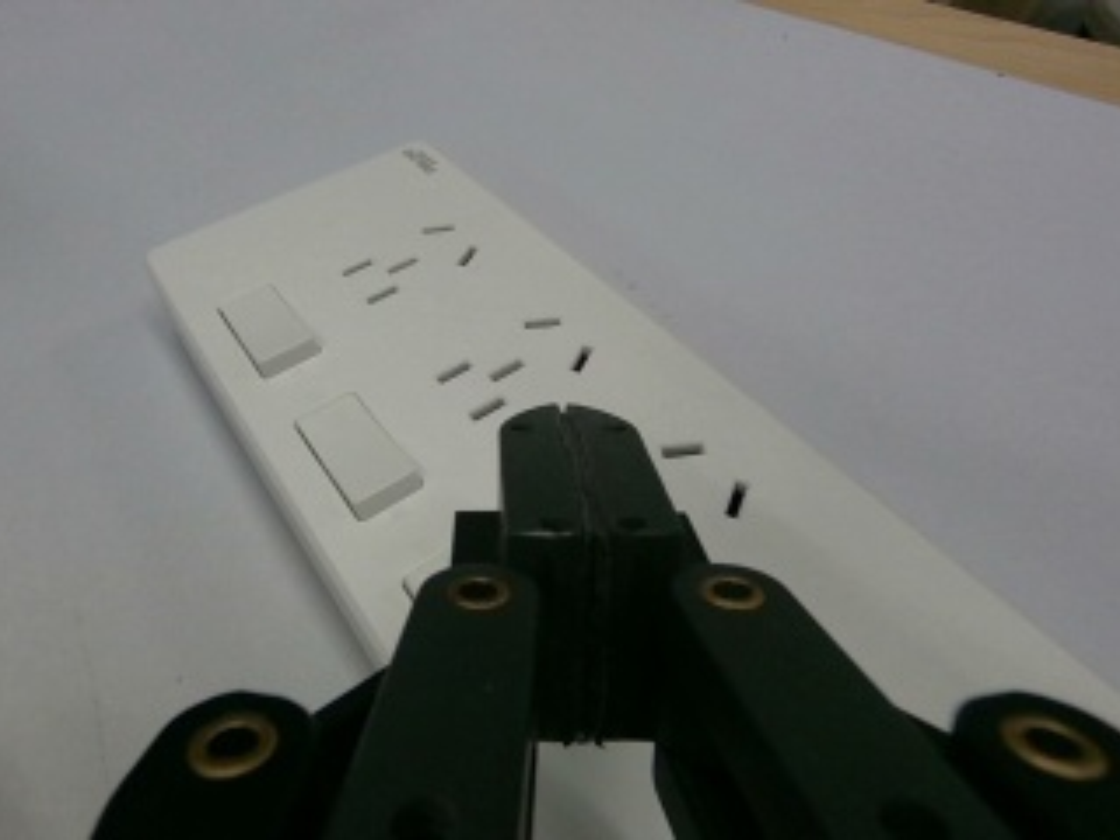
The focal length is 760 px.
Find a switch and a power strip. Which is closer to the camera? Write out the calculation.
Switch: pixel (369, 467), depth: about 14.2 cm
Power strip: pixel (390, 320), depth: about 16.9 cm
Compare the depths: 14.2 < 16.9
Answer: switch
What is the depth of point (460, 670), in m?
0.06
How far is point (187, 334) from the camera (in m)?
0.17
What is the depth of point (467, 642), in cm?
6.5
